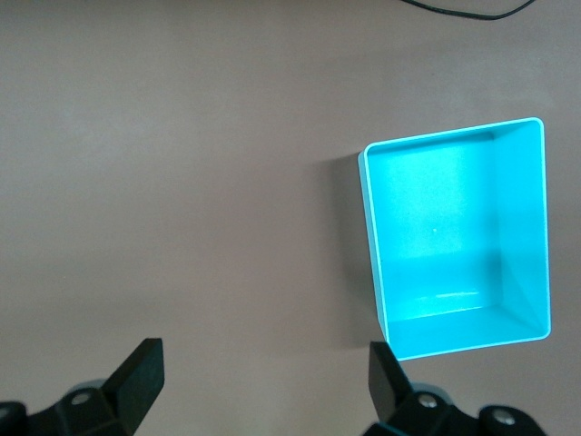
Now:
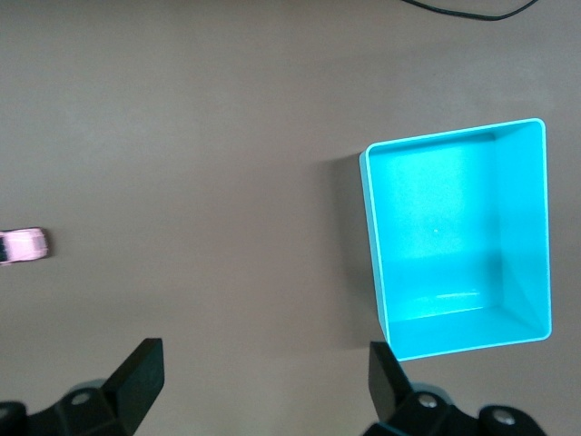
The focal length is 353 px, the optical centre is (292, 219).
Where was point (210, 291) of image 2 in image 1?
[209, 291]
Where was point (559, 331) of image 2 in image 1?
[558, 330]
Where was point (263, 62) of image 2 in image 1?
[262, 62]
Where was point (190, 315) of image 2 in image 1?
[189, 315]
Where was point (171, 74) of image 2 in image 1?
[169, 75]
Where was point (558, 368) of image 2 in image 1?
[558, 367]
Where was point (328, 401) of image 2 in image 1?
[327, 401]
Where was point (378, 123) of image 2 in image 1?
[376, 123]
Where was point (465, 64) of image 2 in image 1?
[463, 64]
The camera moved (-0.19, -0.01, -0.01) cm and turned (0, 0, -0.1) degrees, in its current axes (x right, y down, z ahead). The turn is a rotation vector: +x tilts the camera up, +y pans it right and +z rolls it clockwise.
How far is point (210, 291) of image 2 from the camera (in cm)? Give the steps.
Same point in image 1: (209, 291)
Lens distortion: small
Without the rotation = (209, 291) rotated by (0, 0, 0.1) degrees = (209, 291)
Disparity in x = 209 - 210 = -1 px, too small to triangulate
Depth by eye ~ 60.6 cm
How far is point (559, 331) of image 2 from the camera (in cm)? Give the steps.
Same point in image 1: (558, 330)
Lens distortion: small
Without the rotation = (558, 330) rotated by (0, 0, 0.1) degrees = (558, 330)
Disparity in x = 558 - 559 = -1 px, too small to triangulate
Depth by eye ~ 62.3 cm
